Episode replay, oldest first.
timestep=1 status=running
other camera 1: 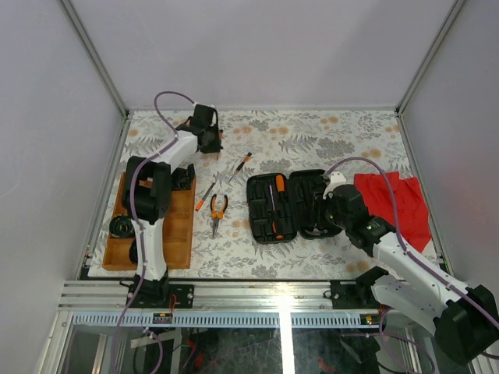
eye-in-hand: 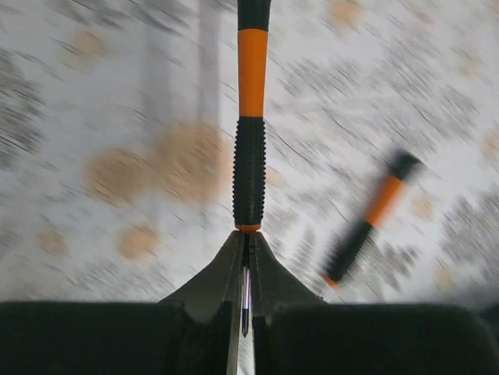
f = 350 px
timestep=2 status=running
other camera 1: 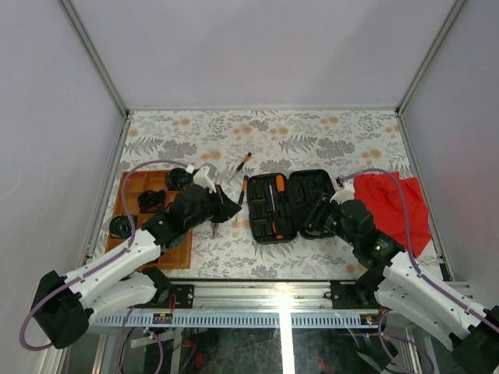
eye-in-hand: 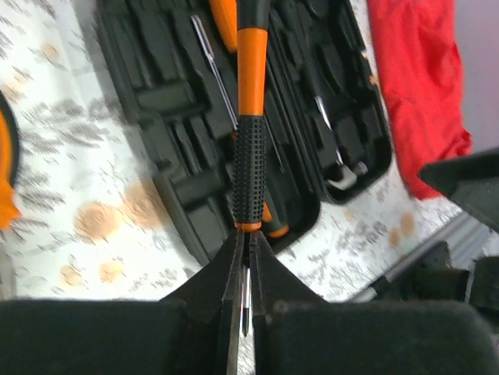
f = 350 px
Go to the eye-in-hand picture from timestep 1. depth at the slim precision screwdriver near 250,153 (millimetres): 133
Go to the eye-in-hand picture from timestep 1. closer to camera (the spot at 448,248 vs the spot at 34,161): spot at 34,161
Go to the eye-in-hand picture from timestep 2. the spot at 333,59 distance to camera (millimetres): 397
